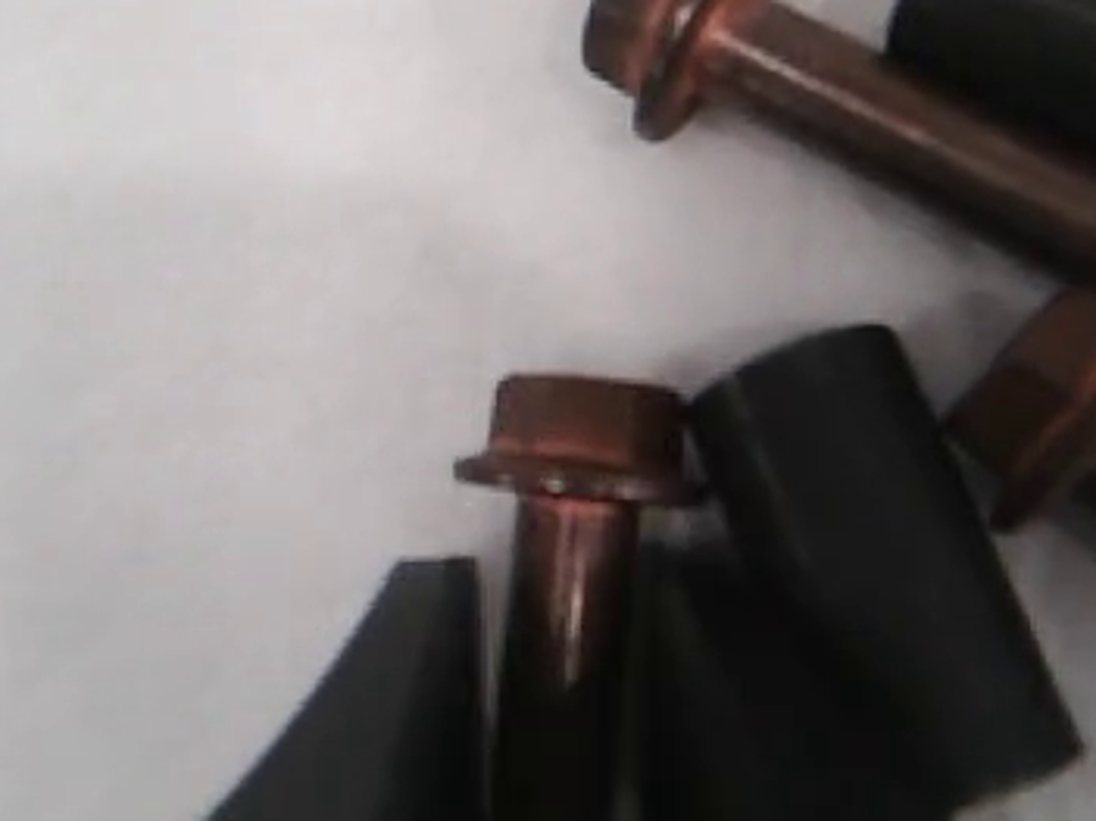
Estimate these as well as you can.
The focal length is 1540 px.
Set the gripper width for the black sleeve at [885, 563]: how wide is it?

1.4 centimeters

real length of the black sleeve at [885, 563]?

3.1 centimeters

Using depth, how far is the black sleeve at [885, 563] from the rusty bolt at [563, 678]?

2.4 centimeters

